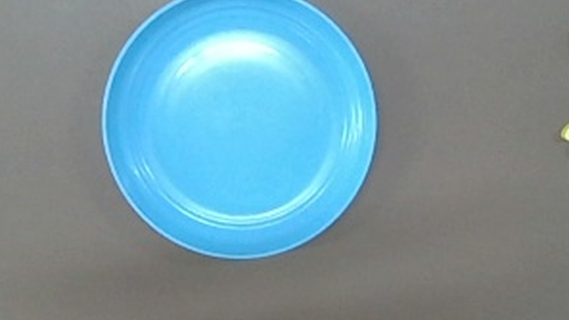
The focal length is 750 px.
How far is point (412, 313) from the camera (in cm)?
58.7
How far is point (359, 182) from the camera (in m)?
0.542
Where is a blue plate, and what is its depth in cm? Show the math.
Position in the image: (238, 94)
Endpoints: (104, 121), (376, 121)
Size in pixels = 376 - 104 = 272 px
Actual size ≈ 19.6 cm
Depth = focal length × actual size / size in pixels = 750 × 19.6 / 272 = 54.0 cm
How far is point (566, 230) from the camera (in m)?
0.577
